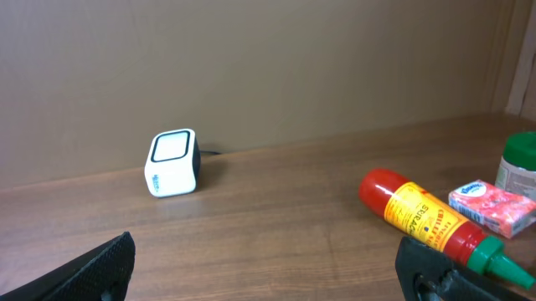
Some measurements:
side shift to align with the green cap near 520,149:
12.0 inches to the right
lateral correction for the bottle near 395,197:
Right
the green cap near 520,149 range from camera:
12.7 inches
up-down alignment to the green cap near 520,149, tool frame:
2.4 inches down
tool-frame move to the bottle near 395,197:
6.1 inches to the right; 4.6 inches down; 7.9 inches forward
